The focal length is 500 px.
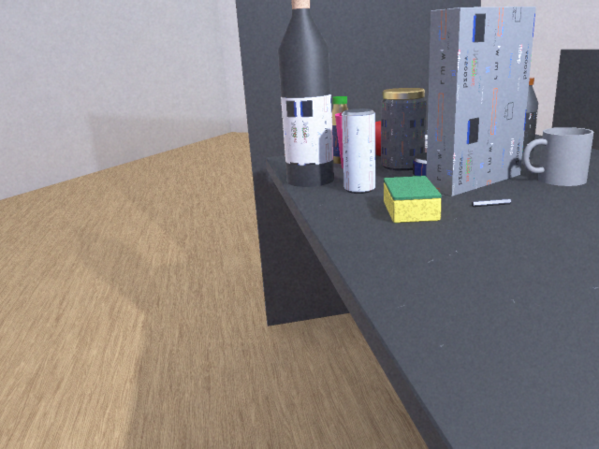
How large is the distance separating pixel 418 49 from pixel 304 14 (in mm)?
692

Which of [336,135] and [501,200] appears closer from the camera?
[501,200]

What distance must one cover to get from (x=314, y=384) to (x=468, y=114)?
33.26 inches

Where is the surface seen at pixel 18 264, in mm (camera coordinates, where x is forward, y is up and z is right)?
(2229, -176, -1239)

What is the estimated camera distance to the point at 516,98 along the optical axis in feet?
2.670

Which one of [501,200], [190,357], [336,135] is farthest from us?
[190,357]

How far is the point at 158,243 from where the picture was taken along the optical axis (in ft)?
7.735

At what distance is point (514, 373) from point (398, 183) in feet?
1.318

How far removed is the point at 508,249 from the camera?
0.584 metres

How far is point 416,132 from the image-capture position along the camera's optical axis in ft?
3.040

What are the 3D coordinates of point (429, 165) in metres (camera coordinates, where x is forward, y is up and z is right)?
(0.809, 0.097, 0.213)

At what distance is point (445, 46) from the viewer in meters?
0.726

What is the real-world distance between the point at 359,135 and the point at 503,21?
273mm

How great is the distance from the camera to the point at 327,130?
2.852 feet

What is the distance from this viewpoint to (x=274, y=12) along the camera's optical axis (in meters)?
1.303

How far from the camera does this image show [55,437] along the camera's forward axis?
1203mm

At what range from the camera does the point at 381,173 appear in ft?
3.103

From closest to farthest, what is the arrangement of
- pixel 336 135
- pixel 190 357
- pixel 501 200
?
1. pixel 501 200
2. pixel 336 135
3. pixel 190 357

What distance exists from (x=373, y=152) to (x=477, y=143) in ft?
0.542

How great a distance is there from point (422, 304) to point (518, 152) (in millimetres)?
503

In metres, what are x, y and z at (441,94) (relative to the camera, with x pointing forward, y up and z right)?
(0.754, 0.198, 0.217)
